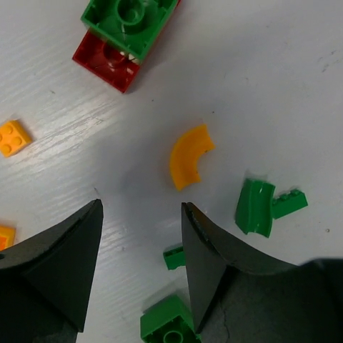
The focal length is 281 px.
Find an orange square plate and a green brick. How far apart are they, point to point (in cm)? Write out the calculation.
Orange square plate: at (10, 138), depth ≈ 16.2 cm
Green brick: at (170, 325), depth ≈ 18.4 cm
Gap in the image plane ≈ 15.4 cm
Depth gap = 18.4 − 16.2 = 2.2 cm
Total distance = √(gap in the image plane² + depth gap²) = √(15.4² + 2.2²) = 15.6 cm
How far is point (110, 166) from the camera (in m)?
0.18
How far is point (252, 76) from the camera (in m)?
0.17
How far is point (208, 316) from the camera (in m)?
0.08
